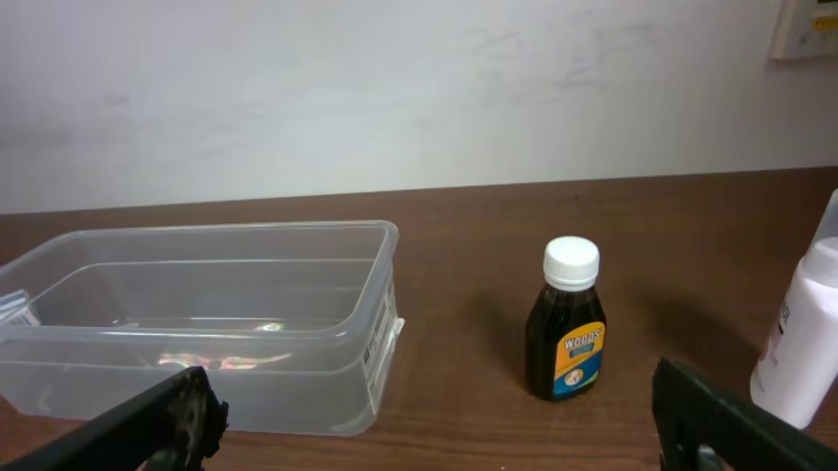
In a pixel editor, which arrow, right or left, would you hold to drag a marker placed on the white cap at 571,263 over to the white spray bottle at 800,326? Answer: right
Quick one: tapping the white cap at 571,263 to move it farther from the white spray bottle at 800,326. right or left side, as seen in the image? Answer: right
